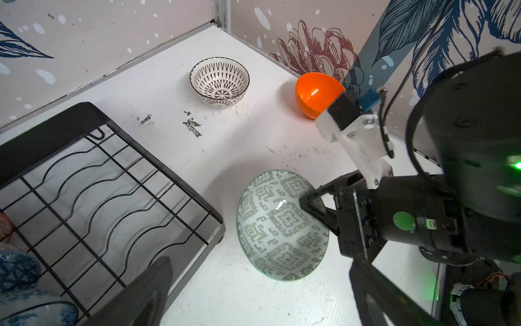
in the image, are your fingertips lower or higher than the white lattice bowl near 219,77 Lower
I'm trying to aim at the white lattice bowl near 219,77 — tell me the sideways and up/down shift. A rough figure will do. Left by 8cm, up by 6cm
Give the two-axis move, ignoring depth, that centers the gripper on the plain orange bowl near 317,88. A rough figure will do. Right by 14cm, up by 3cm
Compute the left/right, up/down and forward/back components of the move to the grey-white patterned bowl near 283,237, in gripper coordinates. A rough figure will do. Right by 3cm, down by 11cm, forward by 12cm
